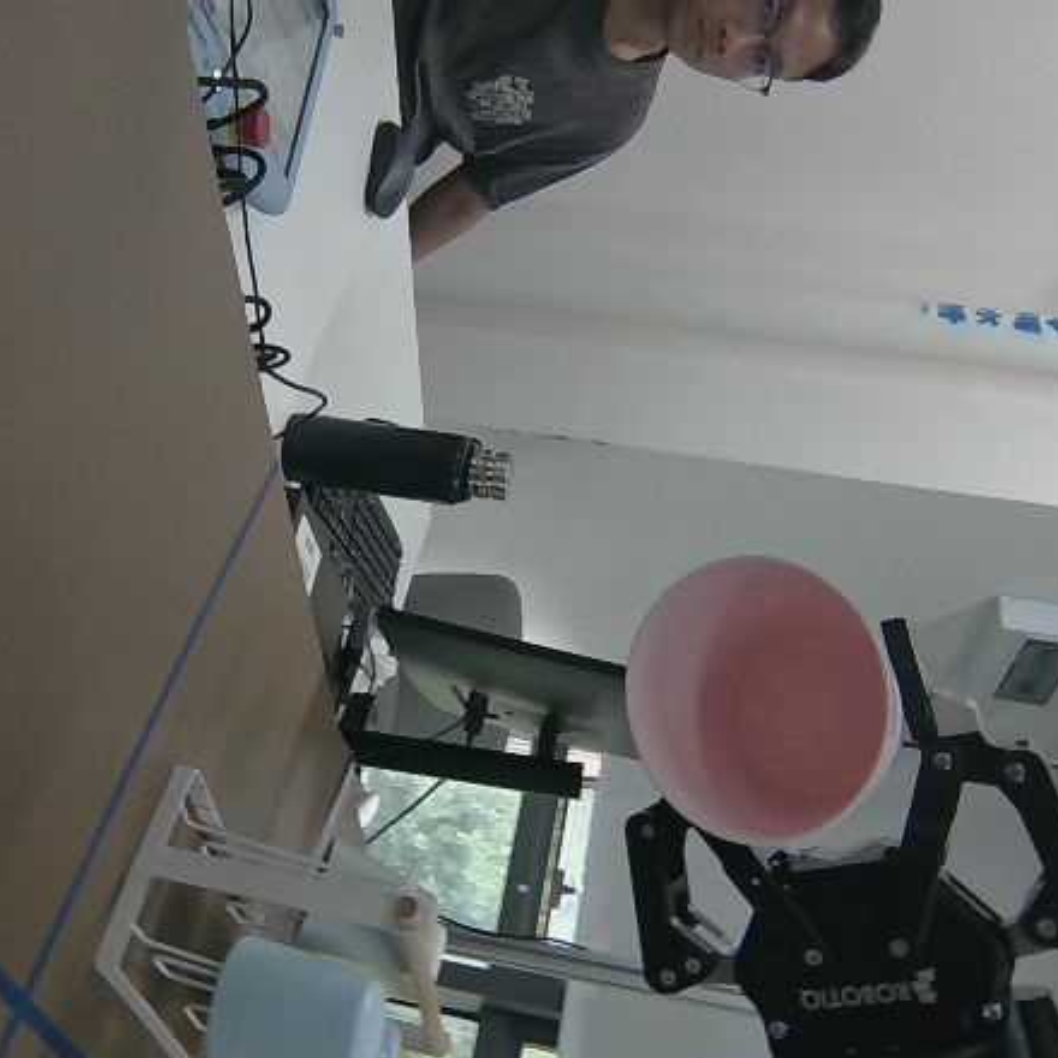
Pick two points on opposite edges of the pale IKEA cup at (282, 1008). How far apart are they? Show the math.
Actual size ~ 9.7 cm
Opposite edges: (212, 1002), (385, 1019)
Size in the image = sqrt((385 - 212)**2 + (1019 - 1002)**2) = 174 px
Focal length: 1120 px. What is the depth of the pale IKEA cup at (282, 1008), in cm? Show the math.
Depth = focal length * actual size / size in the image = 1120 * 9.7 / 174 = 62.4 cm
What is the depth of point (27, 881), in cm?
54.6
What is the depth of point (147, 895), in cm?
68.8
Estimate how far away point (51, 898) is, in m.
0.573
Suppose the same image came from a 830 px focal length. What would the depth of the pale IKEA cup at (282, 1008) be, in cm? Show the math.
Depth = focal length * actual size / size in the image = 830 * 9.7 / 174 = 46.3 cm
